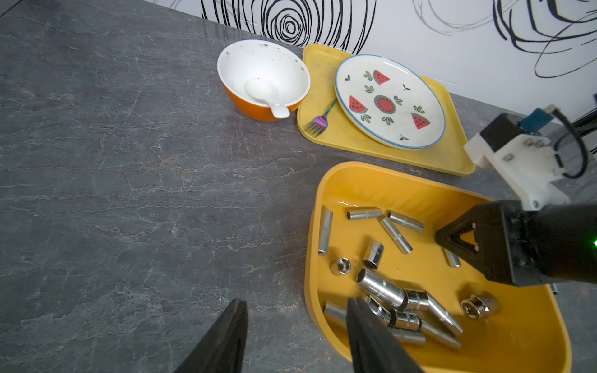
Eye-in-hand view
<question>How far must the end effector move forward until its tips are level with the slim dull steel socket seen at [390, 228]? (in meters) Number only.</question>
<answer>0.147</answer>
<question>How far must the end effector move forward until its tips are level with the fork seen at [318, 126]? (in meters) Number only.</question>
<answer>0.252</answer>
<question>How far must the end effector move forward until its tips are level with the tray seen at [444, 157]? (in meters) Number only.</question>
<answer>0.273</answer>
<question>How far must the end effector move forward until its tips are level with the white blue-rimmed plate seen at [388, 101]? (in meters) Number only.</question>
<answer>0.335</answer>
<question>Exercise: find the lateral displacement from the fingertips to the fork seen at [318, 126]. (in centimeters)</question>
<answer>right by 3.3</answer>
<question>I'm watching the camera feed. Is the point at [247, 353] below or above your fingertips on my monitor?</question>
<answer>below</answer>
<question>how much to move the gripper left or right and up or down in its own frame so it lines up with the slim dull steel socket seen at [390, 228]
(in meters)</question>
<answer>right by 0.117 and down by 0.069</answer>
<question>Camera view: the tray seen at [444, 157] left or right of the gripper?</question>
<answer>right</answer>
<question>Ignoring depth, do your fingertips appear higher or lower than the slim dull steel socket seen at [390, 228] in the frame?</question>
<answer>lower</answer>
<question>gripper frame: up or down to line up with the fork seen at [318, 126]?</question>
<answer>up</answer>
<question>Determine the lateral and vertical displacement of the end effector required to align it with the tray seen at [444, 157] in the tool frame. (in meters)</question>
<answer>right by 0.250 and down by 0.026</answer>
